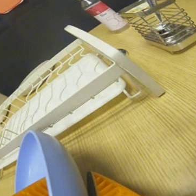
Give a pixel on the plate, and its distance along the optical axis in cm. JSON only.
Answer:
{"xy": [53, 172], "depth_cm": 9.7}

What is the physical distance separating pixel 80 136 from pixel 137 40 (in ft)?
0.98

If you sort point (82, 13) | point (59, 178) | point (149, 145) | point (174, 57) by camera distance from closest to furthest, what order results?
1. point (59, 178)
2. point (149, 145)
3. point (174, 57)
4. point (82, 13)

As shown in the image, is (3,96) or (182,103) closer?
(182,103)

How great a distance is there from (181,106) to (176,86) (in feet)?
0.13

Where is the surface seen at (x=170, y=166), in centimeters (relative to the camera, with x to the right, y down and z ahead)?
(7.2, 7.2, 14.7)

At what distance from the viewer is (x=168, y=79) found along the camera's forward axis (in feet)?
0.79

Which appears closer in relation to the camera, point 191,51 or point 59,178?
point 59,178

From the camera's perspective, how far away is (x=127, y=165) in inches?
7.12

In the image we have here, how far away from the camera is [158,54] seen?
0.31 metres

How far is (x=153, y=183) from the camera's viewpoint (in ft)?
0.47

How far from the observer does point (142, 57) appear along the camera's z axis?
0.34 m

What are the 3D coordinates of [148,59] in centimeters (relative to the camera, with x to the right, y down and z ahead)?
(9.6, -8.3, 32.1)

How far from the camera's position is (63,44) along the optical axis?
76.4 centimetres

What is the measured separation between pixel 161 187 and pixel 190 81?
0.494 feet

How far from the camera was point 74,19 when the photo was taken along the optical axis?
71.3cm

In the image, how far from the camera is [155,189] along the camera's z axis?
0.450ft

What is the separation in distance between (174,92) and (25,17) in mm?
718
